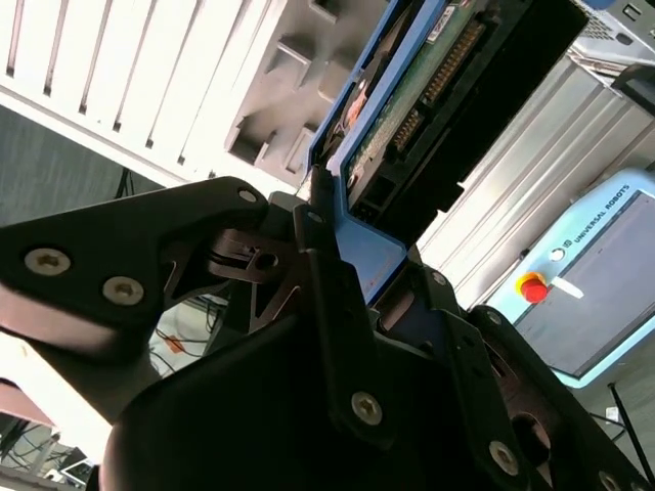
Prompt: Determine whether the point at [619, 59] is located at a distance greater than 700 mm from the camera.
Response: No.

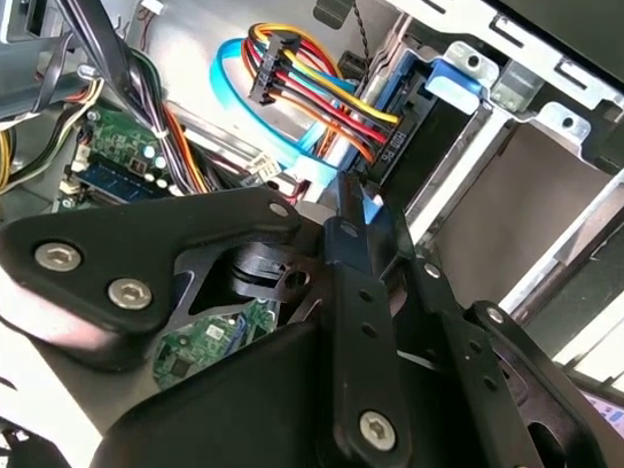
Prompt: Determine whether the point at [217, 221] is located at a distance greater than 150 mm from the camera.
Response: No.

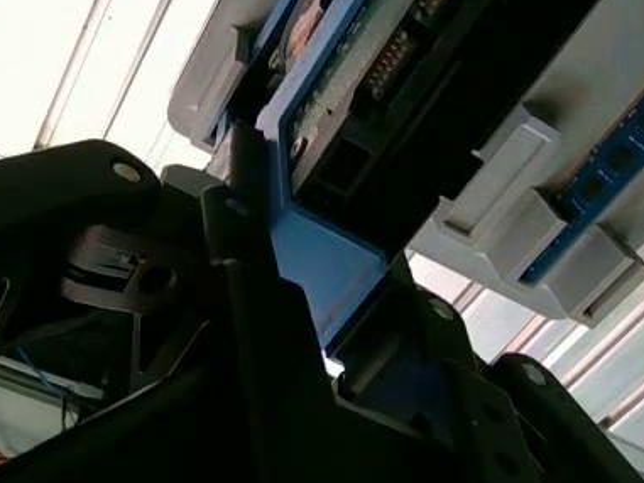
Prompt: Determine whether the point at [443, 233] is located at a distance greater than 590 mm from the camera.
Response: No.

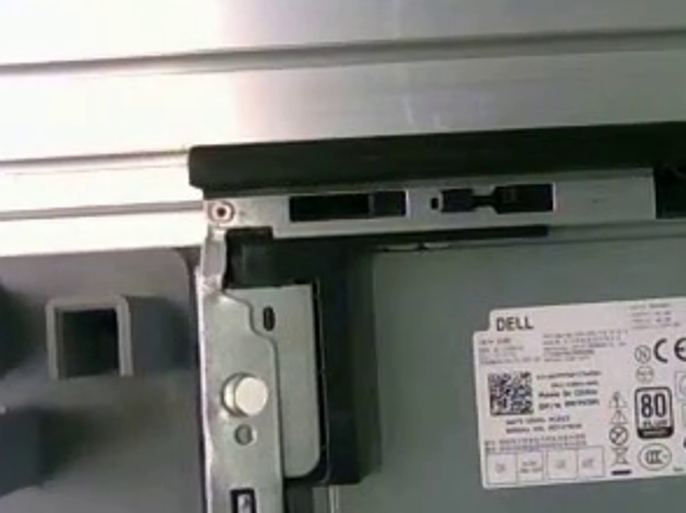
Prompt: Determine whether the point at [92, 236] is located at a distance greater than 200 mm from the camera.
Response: Yes.

